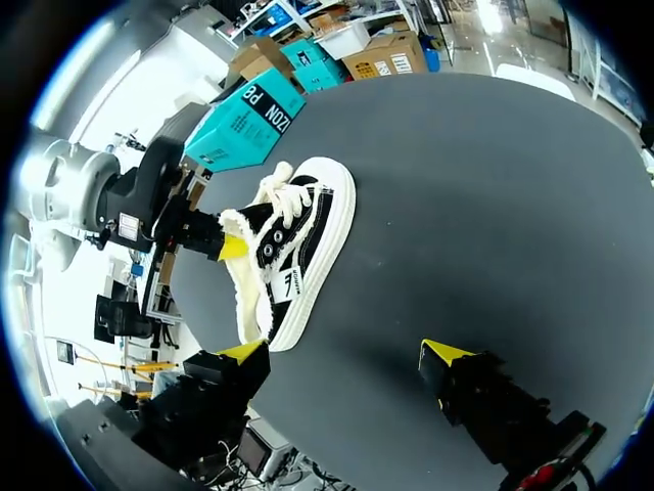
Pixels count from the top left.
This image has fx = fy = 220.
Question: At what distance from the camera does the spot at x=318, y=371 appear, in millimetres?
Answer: 224 mm.

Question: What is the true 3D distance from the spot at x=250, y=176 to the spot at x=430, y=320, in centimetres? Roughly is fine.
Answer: 47 cm.

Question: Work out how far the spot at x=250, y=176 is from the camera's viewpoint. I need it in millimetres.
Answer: 448 mm.

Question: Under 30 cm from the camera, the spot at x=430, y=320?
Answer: Yes.

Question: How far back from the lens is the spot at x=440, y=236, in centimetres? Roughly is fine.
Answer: 21 cm.

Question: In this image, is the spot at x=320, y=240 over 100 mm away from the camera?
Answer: Yes.

